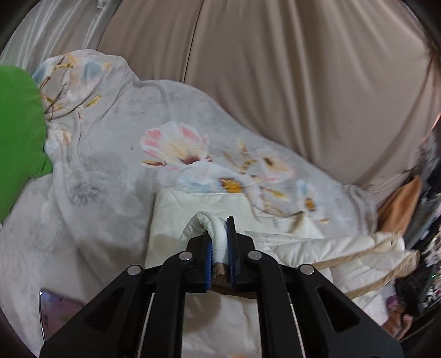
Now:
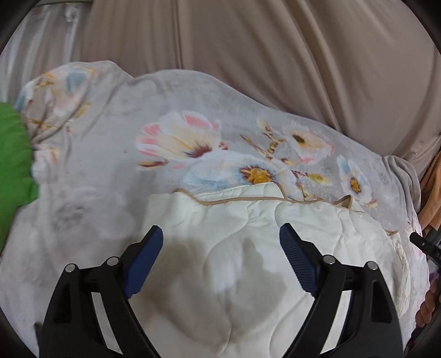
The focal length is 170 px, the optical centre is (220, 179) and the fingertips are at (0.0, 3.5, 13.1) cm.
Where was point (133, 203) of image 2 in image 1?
[140, 191]
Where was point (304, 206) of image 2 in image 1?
[263, 211]
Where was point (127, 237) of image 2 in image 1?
[137, 216]
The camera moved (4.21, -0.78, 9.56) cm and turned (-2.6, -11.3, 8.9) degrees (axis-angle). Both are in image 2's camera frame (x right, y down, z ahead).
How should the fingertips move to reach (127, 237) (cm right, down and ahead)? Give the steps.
In image 1: (137, 216)
Lens distortion: too large to triangulate
Depth by eye ≈ 18.3 cm
Right of the camera ≈ -11.7 cm
Down from the camera ≈ 7.4 cm
From the fingertips = (right, down, depth) − fingertips = (-11.7, 7.4, 18.3) − (0.0, 3.5, 13.1) = (-11.7, 3.9, 5.2) cm
Between the fingers? no
